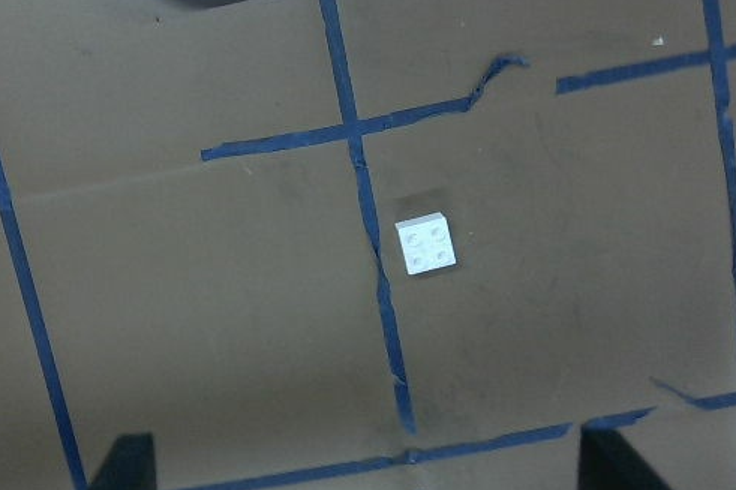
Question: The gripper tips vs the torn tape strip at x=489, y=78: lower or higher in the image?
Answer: lower

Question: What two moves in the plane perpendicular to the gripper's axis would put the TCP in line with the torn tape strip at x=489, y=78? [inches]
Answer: 4.0 in right, then 4.0 in up

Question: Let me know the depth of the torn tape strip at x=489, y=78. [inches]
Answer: around 17.8 in

